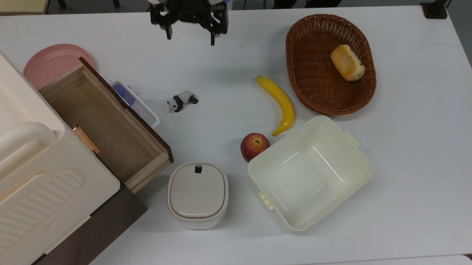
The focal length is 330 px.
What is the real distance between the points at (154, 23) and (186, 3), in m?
0.119
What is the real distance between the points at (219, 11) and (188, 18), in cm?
6.4
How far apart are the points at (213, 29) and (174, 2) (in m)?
0.106
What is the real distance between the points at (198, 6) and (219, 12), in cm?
4.4
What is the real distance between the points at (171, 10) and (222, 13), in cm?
9.7
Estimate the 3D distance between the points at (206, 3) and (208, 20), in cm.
5.5
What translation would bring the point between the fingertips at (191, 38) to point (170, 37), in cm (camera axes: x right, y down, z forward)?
-4.2, 0.0, -0.8
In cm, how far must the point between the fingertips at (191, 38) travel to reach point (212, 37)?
5.6
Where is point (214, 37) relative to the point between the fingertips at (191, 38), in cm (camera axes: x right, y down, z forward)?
5.1, 0.5, -2.4
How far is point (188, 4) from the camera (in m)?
0.560
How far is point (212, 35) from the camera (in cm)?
66.5
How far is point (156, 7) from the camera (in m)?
0.609
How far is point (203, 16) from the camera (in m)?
0.618
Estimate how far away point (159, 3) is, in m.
0.610
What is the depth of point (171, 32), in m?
0.697
